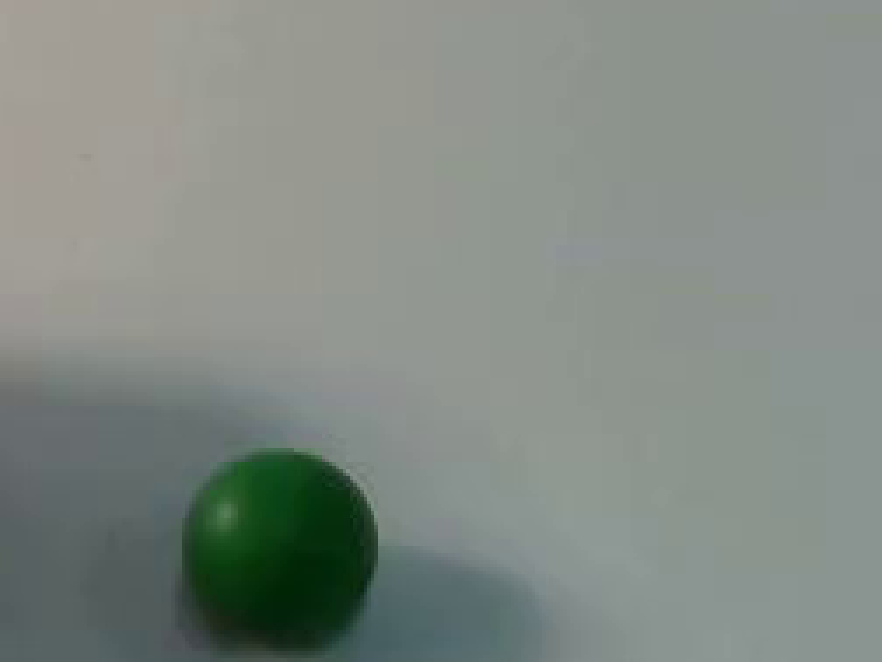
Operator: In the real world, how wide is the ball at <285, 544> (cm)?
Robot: 4.4 centimeters.
